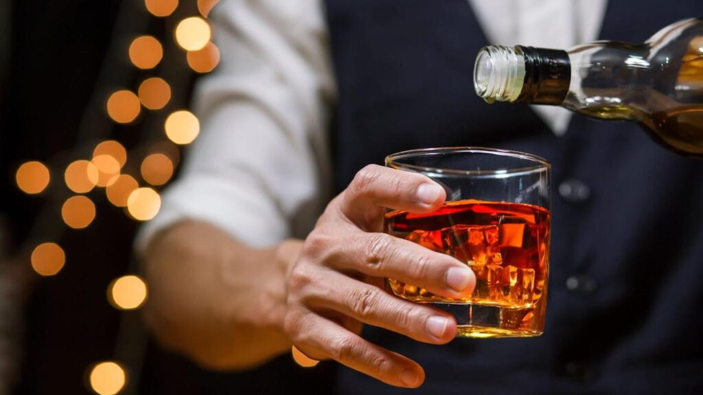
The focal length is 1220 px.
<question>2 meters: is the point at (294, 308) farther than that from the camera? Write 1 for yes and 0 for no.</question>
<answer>0</answer>
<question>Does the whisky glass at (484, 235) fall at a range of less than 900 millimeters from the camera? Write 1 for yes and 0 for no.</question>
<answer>1</answer>
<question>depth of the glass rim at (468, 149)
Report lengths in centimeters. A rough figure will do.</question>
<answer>about 60 centimeters</answer>
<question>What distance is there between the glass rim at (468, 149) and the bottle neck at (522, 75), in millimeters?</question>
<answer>about 56 millimeters</answer>
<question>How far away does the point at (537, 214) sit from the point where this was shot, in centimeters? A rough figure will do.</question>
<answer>about 61 centimeters</answer>
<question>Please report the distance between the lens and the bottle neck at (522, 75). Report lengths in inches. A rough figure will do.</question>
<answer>about 25 inches</answer>
